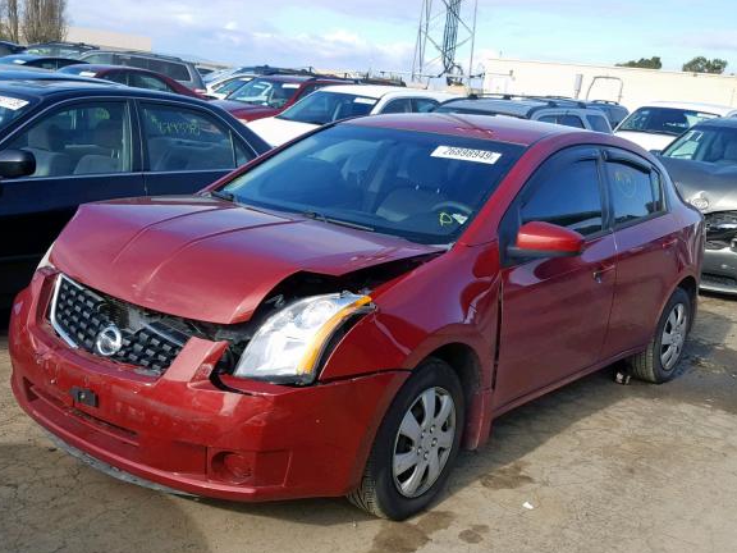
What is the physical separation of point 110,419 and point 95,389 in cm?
13

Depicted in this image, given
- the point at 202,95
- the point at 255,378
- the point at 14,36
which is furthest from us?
the point at 14,36

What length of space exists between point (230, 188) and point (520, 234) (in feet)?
5.36

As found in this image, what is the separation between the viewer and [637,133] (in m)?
15.4

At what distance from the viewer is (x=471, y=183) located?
446 centimetres

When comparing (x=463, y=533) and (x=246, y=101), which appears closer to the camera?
(x=463, y=533)

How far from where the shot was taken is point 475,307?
3952mm

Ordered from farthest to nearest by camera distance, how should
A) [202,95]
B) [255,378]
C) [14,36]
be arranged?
[14,36], [202,95], [255,378]

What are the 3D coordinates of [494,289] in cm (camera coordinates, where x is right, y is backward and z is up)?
(57, -410, -6)

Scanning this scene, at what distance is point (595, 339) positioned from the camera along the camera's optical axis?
5081 millimetres

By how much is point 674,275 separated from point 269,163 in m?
2.75

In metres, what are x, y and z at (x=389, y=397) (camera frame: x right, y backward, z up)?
(0.08, -3.51, -0.47)

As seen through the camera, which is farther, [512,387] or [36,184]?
[36,184]

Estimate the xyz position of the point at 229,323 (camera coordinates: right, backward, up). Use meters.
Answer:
(-0.50, -3.29, -0.17)

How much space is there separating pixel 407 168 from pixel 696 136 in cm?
756

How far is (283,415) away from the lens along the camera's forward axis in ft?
10.5

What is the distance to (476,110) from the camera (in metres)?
11.3

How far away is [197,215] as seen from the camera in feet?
13.4

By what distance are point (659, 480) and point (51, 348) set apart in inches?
118

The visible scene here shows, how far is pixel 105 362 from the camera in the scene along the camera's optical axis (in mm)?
3479

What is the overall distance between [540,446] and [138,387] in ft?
7.89

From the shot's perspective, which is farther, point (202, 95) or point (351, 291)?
point (202, 95)

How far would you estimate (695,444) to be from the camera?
5.15 metres
